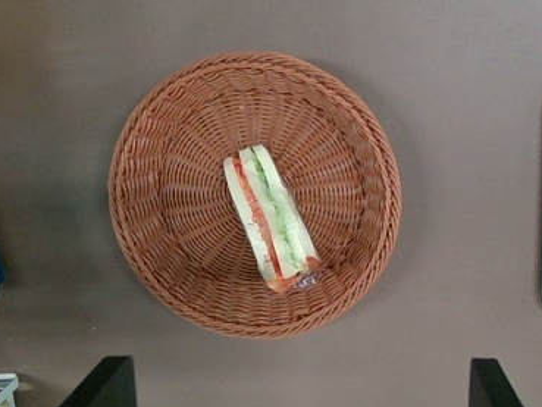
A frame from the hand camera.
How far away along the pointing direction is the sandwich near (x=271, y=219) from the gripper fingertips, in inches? ~14.6 inches
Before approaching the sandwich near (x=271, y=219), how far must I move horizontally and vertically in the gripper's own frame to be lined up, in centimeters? left 5.9 centimeters; down 4.3 centimeters
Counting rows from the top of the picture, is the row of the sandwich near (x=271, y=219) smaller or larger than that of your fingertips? smaller
